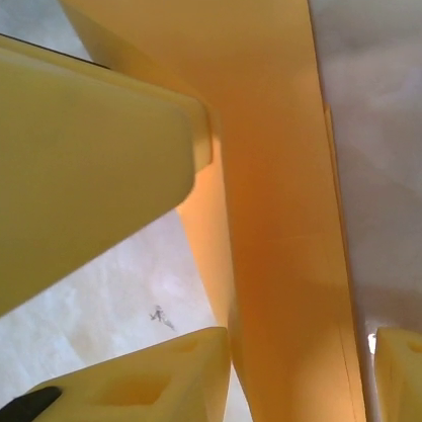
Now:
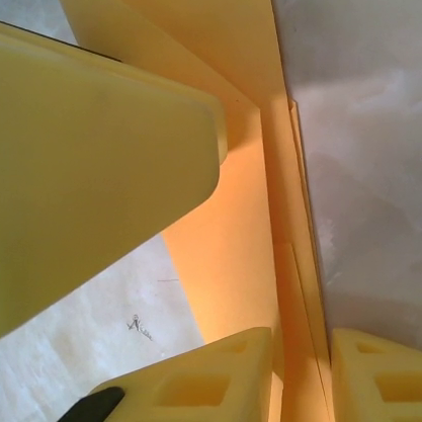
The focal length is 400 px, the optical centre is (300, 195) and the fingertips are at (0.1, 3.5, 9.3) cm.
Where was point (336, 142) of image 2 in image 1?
[359, 134]
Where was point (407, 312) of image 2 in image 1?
out of view
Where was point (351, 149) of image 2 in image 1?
[373, 140]
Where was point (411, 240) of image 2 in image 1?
out of view
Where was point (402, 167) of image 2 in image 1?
[418, 155]
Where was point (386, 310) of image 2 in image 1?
[407, 288]
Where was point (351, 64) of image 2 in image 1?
[373, 64]
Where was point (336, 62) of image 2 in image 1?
[359, 62]
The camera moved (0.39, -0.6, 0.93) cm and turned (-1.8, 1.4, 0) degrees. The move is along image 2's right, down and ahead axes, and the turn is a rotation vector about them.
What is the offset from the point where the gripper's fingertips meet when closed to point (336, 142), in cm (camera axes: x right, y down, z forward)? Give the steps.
Same point in image 1: (359, 134)
Lens distortion: small
With the camera's turn undone = (359, 134) rotated by (1.8, -1.4, 0) degrees = (349, 121)
Disparity in y = 121 − 142 = -21 px
Pixels from centre = 121 − 195 = -74 px
Depth = (focal length × move down − pixels from centre × move ahead) / disparity = (400 × (-0.6) − (-74) × 0.93) / (-21) = (-240 − (-68.82)) / (-21) = -171.18 / (-21) = 8.2 cm
Right of the camera = (x − centre x) × depth / focal length = (336 − 300) × 8.2 / 400 = 0.7 cm
Down from the camera = (y − centre y) × depth / focal length = (142 − 195) × 8.2 / 400 = -1.1 cm
Offset = (right, down, depth) − fingertips = (0.7, -1.1, 8.2) − (0.1, 3.5, 9.3) = (0.6, -4.6, -1.1) cm
Between the fingers? no
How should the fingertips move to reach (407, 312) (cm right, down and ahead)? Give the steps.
Same point in image 1: out of view, so can't triangulate
Depth ≈ 8.0 cm
Right of the camera = (x − centre x) × depth / focal length = (407 − 300) × 8.0 / 400 = 2.1 cm
Down from the camera = (y − centre y) × depth / focal length = (312 − 195) × 8.0 / 400 = 2.3 cm
Offset = (right, down, depth) − fingertips = (2.1, 2.3, 8.0) − (0.1, 3.5, 9.3) = (2.0, -1.2, -1.3) cm
Between the fingers? maybe
